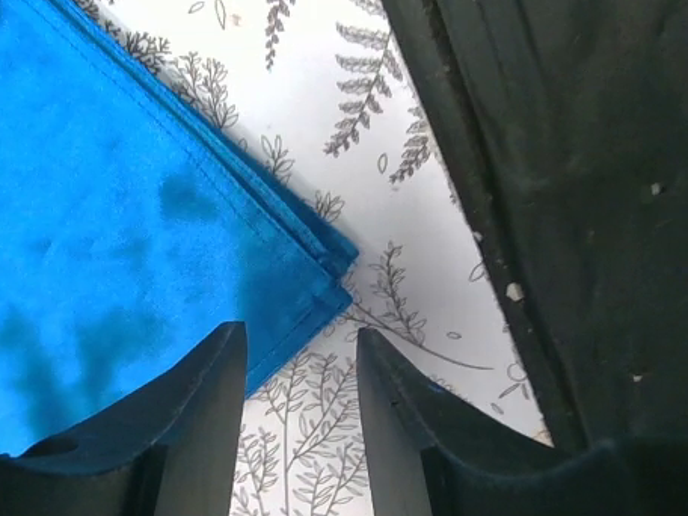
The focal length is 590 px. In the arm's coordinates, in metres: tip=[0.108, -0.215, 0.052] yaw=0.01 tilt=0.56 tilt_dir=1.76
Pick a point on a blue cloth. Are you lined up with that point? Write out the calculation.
Blue cloth: at (50, 230)
Spot straight below the gripper: (308, 306)
Gap right in the picture ≈ -0.083 m
Gap up in the picture ≈ 0.017 m
Picture right, in the arm's axes = (cos(yaw), sin(yaw)) = (cos(0.01), sin(0.01)) = (1.000, 0.010)
Picture up, in the arm's axes = (-sin(yaw), cos(yaw)) = (-0.010, 1.000)
Move = gap right × picture right + gap up × picture up = -0.083 × (1.000, 0.010) + 0.017 × (-0.010, 1.000) = (-0.083, 0.016) m
Target = tip + move = (0.108, -0.215) + (-0.083, 0.016) = (0.025, -0.199) m
Distance to move = √((-0.083)² + 0.016²) = 0.085 m
Lined up (within 0.02 m)? 0.085 ≥ 0.02, so no
